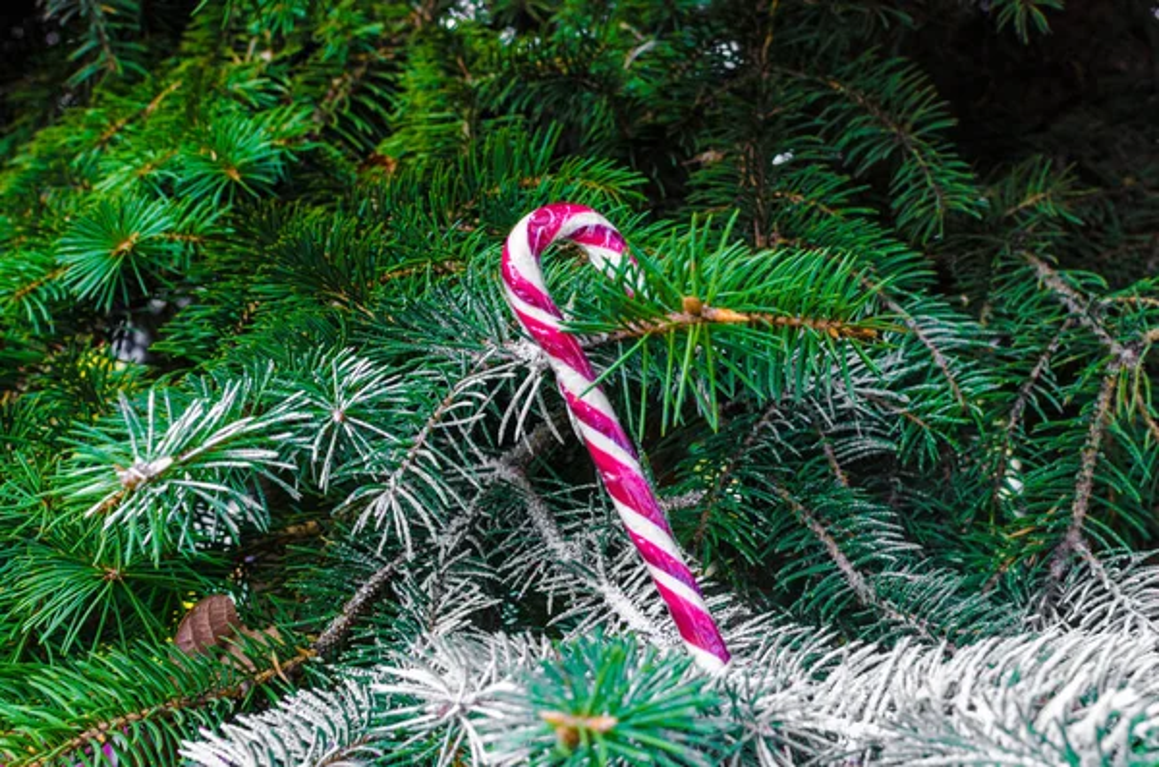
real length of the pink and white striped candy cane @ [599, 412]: 5.5 inches
